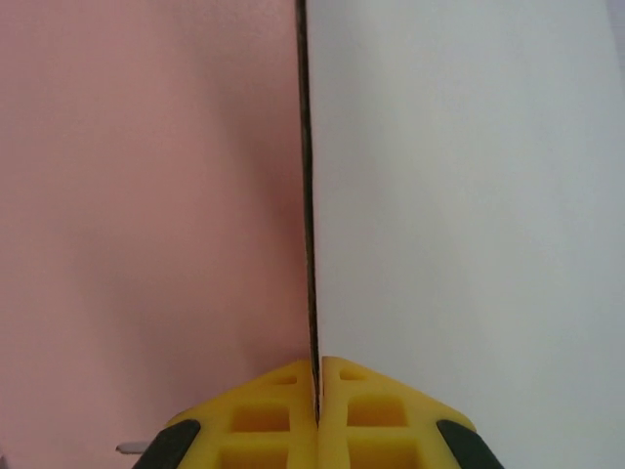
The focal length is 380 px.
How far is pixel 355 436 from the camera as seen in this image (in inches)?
2.35

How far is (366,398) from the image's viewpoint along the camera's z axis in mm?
72

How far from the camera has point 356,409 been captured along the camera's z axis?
0.072 metres

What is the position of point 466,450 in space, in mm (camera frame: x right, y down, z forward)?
(22, 32, 55)

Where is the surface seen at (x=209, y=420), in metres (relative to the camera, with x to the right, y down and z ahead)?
(-0.018, 0.032, 0.064)

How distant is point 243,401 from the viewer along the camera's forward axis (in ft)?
0.236

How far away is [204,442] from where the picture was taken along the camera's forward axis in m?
0.058

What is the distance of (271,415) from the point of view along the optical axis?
7.2 centimetres

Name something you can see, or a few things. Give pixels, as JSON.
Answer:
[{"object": "pink paper box", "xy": [147, 195]}]

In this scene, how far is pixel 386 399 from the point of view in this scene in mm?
72

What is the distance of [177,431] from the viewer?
6.1cm
